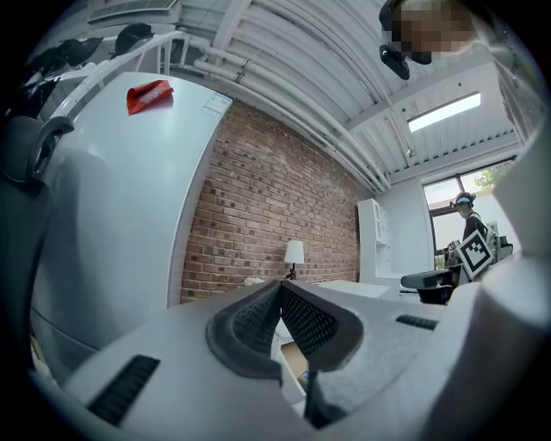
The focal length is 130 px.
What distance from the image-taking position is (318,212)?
4.614 ft

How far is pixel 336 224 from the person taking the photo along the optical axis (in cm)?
155.1

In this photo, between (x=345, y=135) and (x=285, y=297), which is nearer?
(x=285, y=297)

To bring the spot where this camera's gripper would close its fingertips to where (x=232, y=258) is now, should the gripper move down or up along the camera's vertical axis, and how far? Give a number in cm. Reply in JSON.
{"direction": "down", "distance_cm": 22.3}

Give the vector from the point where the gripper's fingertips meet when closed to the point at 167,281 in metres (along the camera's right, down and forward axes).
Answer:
(-0.236, 0.077, 0.098)

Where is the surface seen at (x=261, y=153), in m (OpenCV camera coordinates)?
(-0.145, -0.600, 1.120)

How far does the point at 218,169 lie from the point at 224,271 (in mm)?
737

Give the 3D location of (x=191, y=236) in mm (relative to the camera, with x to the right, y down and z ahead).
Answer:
(-539, 112, 730)

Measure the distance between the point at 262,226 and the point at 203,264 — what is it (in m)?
0.50

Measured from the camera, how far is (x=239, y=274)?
0.85 m

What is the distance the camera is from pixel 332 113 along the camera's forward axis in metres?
1.43

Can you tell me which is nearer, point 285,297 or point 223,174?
point 285,297

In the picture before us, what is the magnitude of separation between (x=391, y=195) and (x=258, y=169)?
298.8cm

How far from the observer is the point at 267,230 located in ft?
3.38

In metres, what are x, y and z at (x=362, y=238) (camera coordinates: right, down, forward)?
(1.252, 0.287, 1.705)

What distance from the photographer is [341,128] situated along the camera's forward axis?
4.250 ft

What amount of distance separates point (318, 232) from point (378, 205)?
1.32 meters

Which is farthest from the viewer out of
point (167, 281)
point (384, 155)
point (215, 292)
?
point (384, 155)

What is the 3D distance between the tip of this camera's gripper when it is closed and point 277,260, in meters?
0.96

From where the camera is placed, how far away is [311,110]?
1.36 metres

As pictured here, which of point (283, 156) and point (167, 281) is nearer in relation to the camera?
point (167, 281)

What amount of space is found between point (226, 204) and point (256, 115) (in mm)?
1057

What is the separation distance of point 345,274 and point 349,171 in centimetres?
171.7

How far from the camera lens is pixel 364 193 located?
7.589 feet

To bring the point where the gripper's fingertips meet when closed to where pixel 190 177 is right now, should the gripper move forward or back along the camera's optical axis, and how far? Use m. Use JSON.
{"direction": "forward", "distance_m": 0.158}

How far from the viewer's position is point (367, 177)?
217.8 cm

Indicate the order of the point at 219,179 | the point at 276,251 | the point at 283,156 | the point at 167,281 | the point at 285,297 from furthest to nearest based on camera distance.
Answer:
the point at 283,156
the point at 276,251
the point at 219,179
the point at 167,281
the point at 285,297
